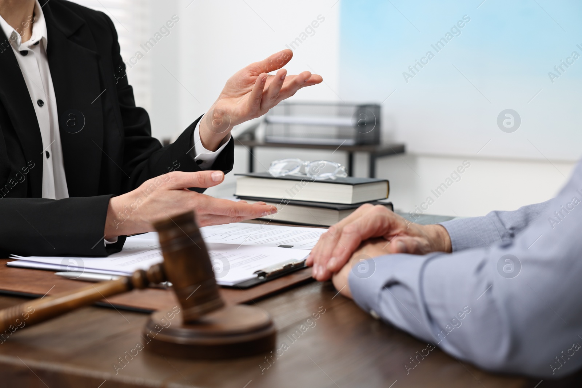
[request] Which has more distance from the camera: the eyeglasses seen at column 307, row 168 or the pen seen at column 87, row 276?
[reply] eyeglasses
[request] is the clipboard seen at column 270, row 273 further away than 40 cm from cam
[reply] yep
[request] Which of the white paper sheet seen at column 150, row 254 and the white shirt cuff seen at column 202, row 152 is the camera farther from?
[reply] white shirt cuff
[request] What is the true 3D distance from the spot at column 546, row 229 to the white paper sheet seen at column 150, row 254, in cm? Digits only.
[reply] 45.9
[request] i need the depth for the spot at column 37, row 82
(Unit: cm) Digits only.
[reply] 127.3
[request] Find out if the spot at column 360, row 279 is farther than 200 cm from the camera
[reply] nope
[request] farther from camera: the spot at column 75, row 174 or the spot at column 546, row 229?
[reply] spot at column 75, row 174
